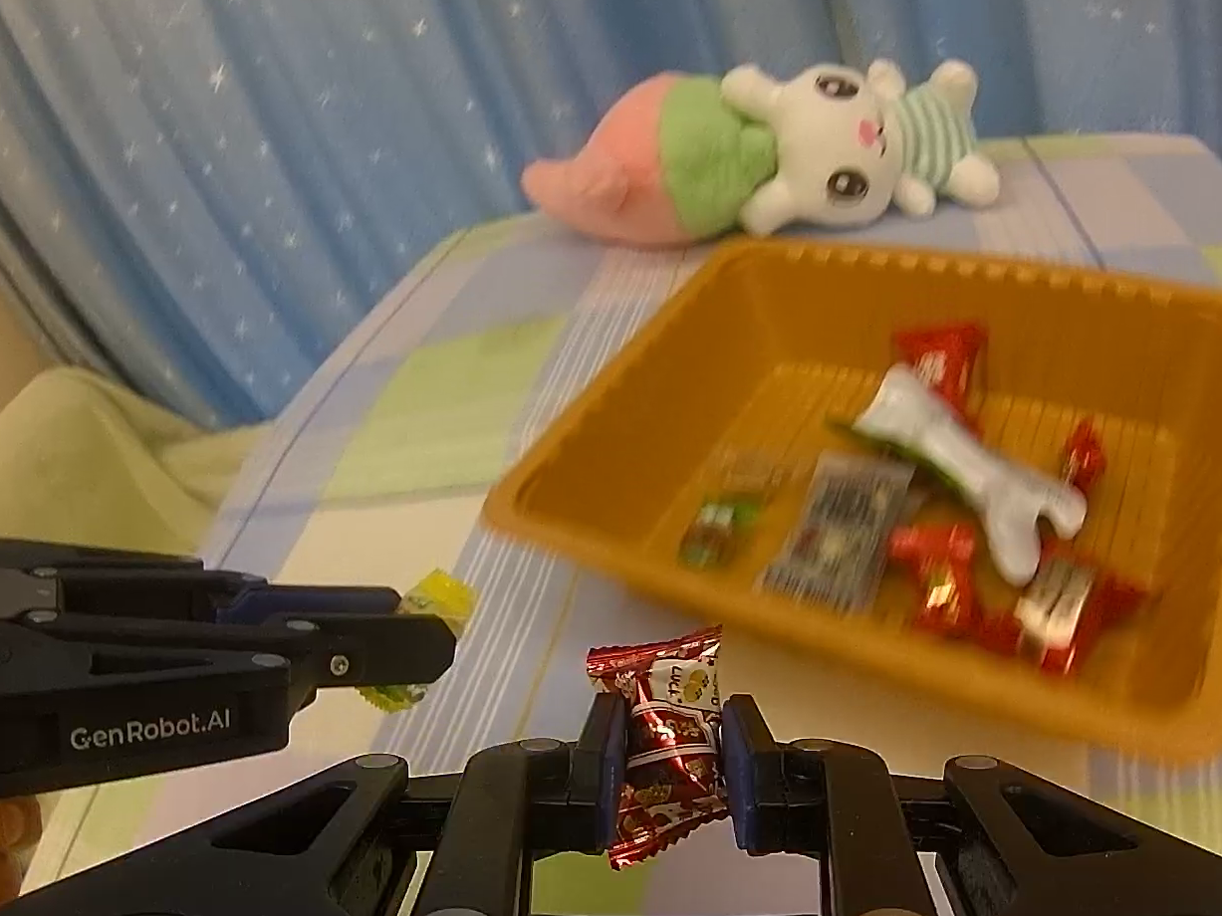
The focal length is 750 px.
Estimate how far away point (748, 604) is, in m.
0.223
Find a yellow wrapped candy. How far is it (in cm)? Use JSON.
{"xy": [441, 595], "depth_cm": 20.9}
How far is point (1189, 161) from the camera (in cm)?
44.9
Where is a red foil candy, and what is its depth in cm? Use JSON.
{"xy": [670, 743], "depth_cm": 13.7}
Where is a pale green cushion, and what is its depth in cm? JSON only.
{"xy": [68, 454], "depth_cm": 97.8}
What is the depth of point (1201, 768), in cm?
19.3
